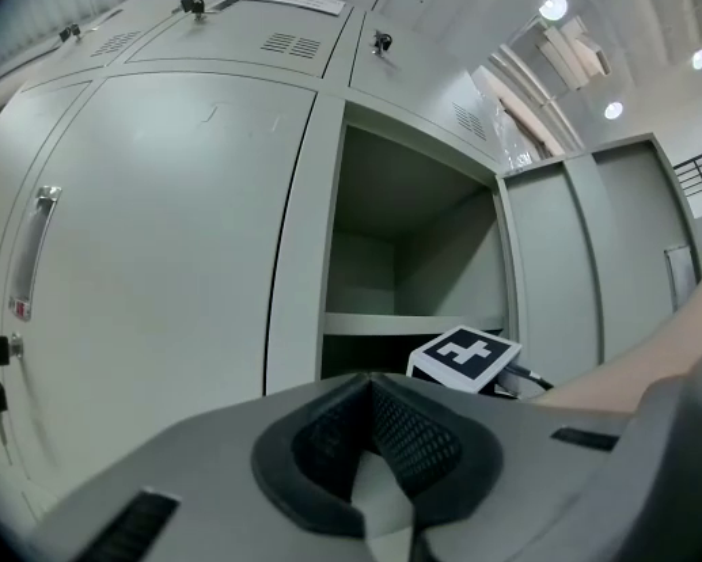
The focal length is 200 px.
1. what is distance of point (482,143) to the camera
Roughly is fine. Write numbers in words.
ten inches
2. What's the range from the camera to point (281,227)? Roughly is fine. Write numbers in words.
five inches
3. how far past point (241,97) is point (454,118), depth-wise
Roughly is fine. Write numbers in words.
four inches
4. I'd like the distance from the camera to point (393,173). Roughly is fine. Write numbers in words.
eleven inches
